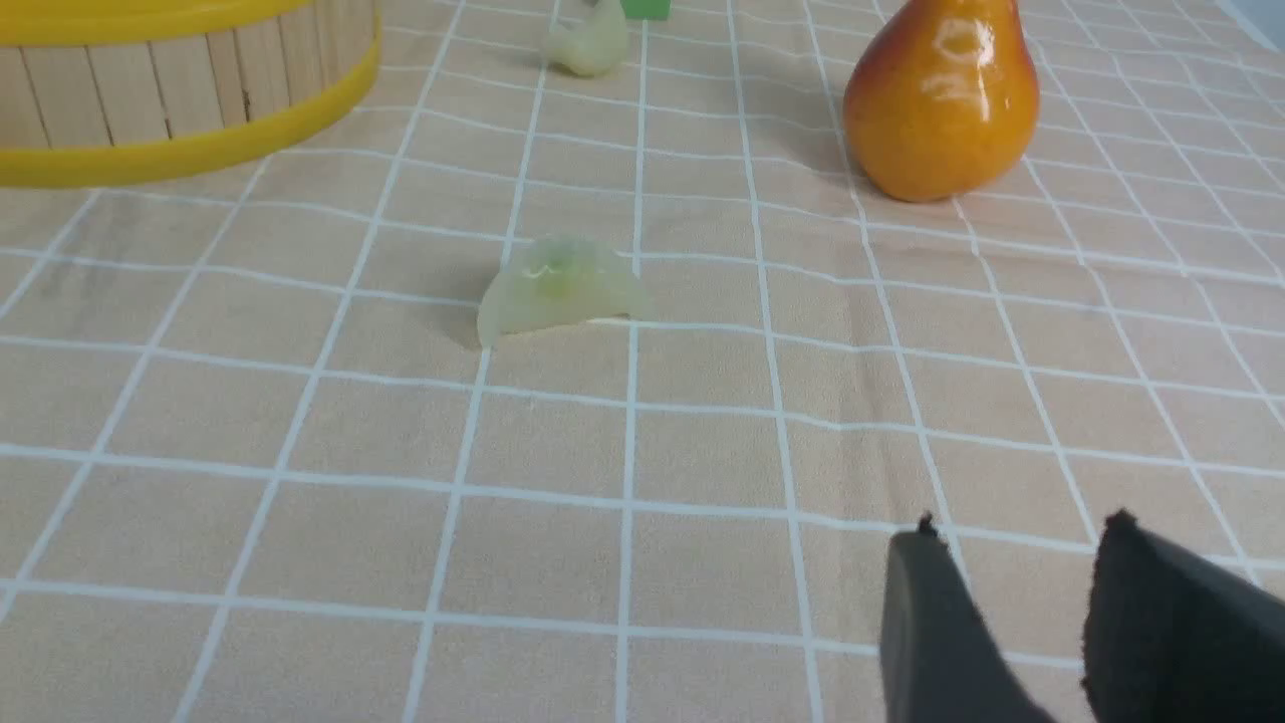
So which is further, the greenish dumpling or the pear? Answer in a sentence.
The pear sits farther back.

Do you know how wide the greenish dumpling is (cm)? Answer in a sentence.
I'd estimate 3.0 centimeters.

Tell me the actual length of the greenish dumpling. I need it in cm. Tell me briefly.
around 5.4 centimeters

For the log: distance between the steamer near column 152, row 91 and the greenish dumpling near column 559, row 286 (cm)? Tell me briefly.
16.0 centimeters or so.

